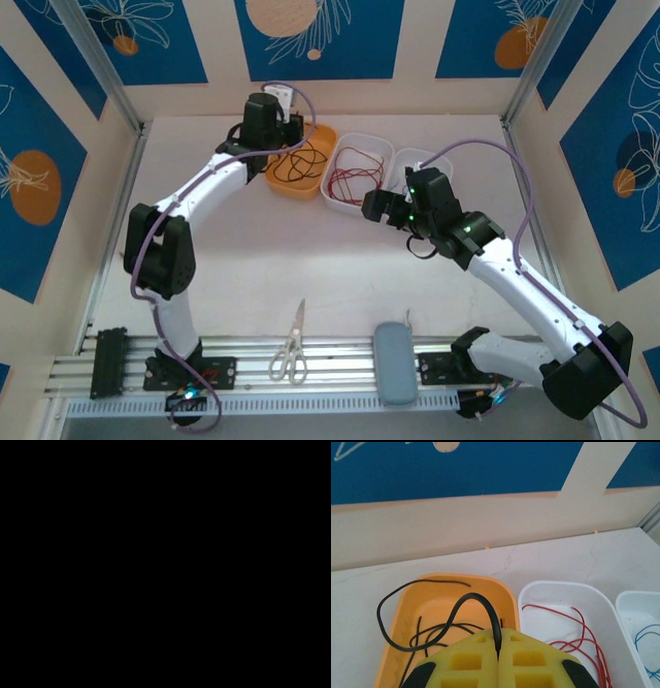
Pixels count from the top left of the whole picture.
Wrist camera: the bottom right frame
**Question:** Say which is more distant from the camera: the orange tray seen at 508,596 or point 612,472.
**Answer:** Point 612,472

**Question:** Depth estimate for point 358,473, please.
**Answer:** ~25.0 cm

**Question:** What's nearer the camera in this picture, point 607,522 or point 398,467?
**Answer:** Point 398,467

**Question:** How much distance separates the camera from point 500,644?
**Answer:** ~7.6 cm

